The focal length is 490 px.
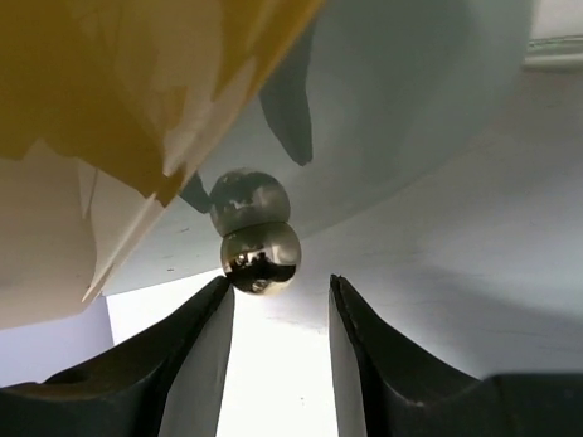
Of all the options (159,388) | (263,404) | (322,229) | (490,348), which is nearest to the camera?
(159,388)

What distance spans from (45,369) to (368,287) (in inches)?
28.38

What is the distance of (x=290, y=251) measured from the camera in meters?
0.136

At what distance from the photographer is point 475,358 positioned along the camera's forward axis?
150 millimetres

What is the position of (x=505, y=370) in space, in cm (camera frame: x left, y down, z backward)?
(-6.3, 4.5, -14.1)

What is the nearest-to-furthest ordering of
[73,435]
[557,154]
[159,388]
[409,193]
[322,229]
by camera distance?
[73,435], [159,388], [557,154], [409,193], [322,229]

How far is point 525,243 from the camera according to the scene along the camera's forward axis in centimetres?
13.1

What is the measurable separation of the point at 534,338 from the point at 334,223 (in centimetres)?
9.1

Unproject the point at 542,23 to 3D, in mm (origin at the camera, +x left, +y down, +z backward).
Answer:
(-62, -48, -120)

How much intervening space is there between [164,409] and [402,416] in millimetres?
40

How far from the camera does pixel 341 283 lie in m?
0.136

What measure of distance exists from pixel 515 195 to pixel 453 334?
0.050 metres

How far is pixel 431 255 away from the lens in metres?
0.162

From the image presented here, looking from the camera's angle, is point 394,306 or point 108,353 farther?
point 394,306

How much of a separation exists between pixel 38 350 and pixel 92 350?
7.7 centimetres

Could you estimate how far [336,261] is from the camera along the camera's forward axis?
0.209 m

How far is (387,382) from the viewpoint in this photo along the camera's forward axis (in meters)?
0.072

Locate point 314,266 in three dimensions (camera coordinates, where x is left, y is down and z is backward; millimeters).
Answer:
(-11, 22, -226)

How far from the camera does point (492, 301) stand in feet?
0.466

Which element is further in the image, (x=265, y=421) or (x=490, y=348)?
(x=265, y=421)

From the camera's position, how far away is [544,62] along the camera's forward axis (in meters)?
0.121

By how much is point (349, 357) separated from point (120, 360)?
0.136 feet
